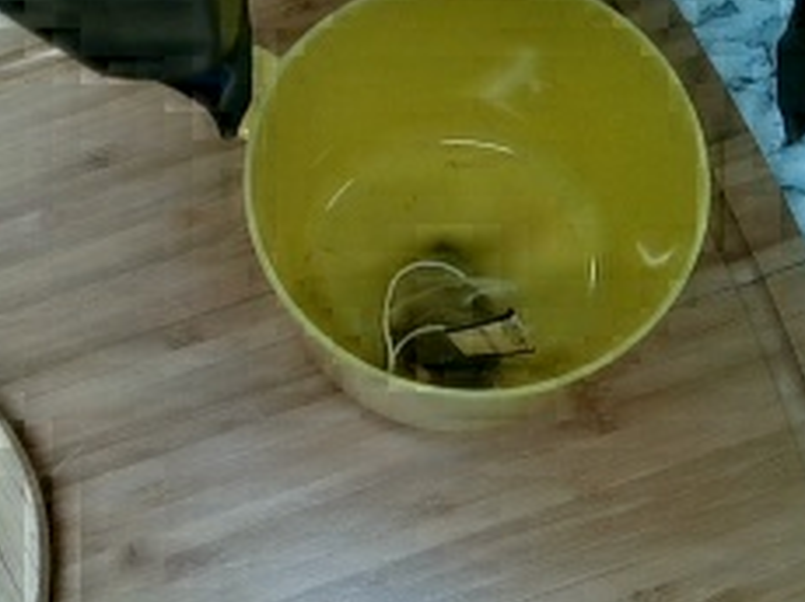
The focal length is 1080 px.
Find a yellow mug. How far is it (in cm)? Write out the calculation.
Pixel: (474, 117)
Edge pixels: (288, 307), (664, 63)
Span in pixels = √((664 − 288)² + (307 − 63)²) = 448 px
True span ≈ 11.8 cm
Depth = focal length × true span ÷ span in pixels = 1080 × 11.8 ÷ 448 = 28.4 cm
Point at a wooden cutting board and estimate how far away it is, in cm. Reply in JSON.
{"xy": [614, 579], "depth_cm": 30.3}
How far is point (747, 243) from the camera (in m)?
0.33
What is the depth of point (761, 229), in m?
0.33
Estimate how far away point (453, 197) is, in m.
0.32
